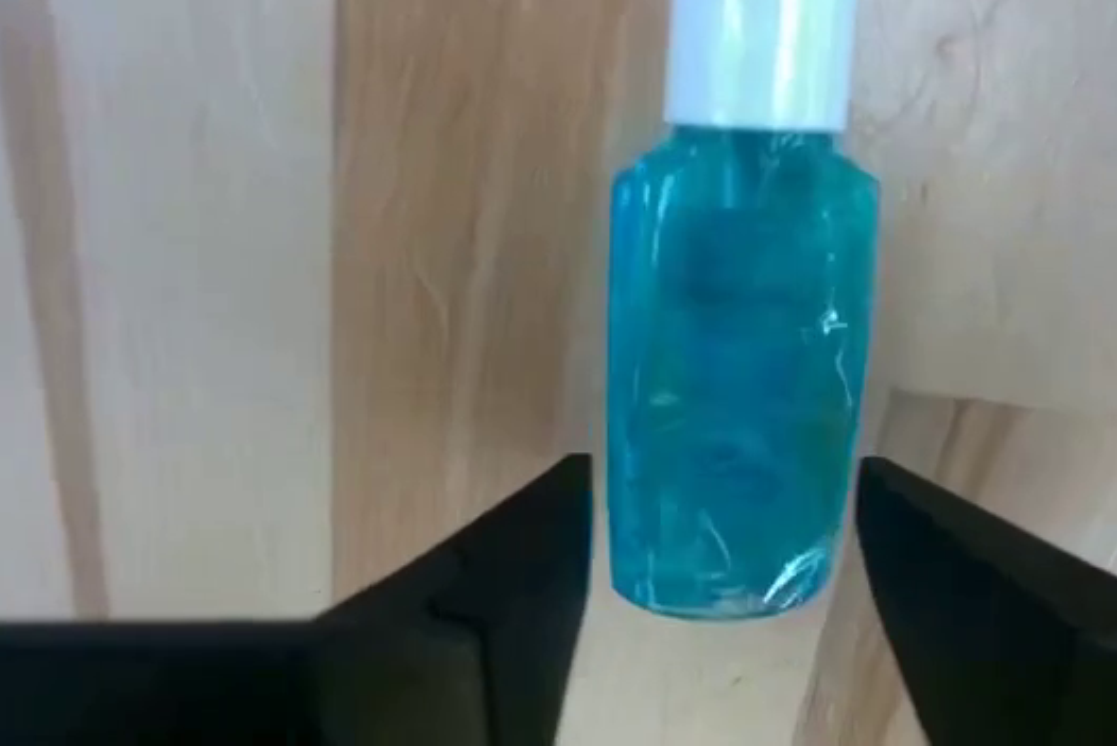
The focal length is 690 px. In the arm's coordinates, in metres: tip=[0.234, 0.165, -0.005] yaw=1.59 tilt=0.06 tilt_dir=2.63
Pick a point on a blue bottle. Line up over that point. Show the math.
Blue bottle: at (737, 385)
Going straight down, the gripper lands at: (726, 483)
Offset right in the picture: about -0.002 m
Offset up in the picture: about 0.021 m
Picture right, in the arm's axes = (cos(yaw), sin(yaw)) = (cos(1.59), sin(1.59)) = (-0.019, 1.000)
Picture up, in the arm's axes = (-sin(yaw), cos(yaw)) = (-1.000, -0.019)
Move = offset right * picture right + offset up * picture up = -0.002 * (-0.019, 1.000) + 0.021 * (-1.000, -0.019) = (-0.021, -0.002) m
Target = tip + move = (0.234, 0.165) + (-0.021, -0.002) = (0.213, 0.163) m
Length of the move = sqrt((-0.021)^2 + (-0.002)^2) = 0.021 m
Lined up to begin with (within 0.02 m)? 0.021 >= 0.02, so no
